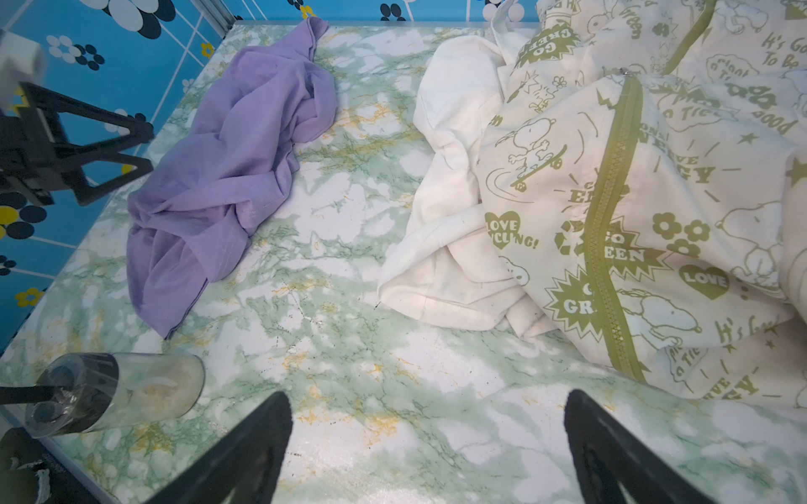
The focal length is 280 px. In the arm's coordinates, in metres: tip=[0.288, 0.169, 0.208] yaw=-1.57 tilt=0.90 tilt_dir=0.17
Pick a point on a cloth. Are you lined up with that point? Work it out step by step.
Cloth: pixel (220, 182)
Where the gripper would land if lowered vertically: (463, 386)
Gap right in the image ~ -0.305 m
Gap up in the image ~ 0.229 m
Image right, in the arm's axes = (cos(yaw), sin(yaw)) = (cos(-1.57), sin(-1.57)) = (0.001, -1.000)
Image up, in the arm's axes = (-sin(yaw), cos(yaw)) = (1.000, 0.001)
Move = gap right * image right + gap up * image up = -0.305 * (0.001, -1.000) + 0.229 * (1.000, 0.001) = (0.229, 0.305) m
New position = tip + move = (0.288, 0.169) + (0.229, 0.305) = (0.517, 0.474) m
Length of the move = sqrt(0.229**2 + 0.305**2) = 0.381 m
Lined up (within 0.02 m)? 0.381 >= 0.02, so no
